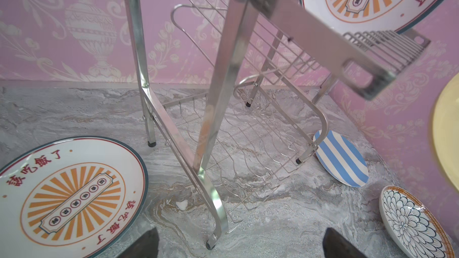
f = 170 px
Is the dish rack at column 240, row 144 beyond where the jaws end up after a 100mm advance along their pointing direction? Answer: Yes.
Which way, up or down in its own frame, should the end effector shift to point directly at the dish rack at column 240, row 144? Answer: Down.
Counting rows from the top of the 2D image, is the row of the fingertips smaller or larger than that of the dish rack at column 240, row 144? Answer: Larger.
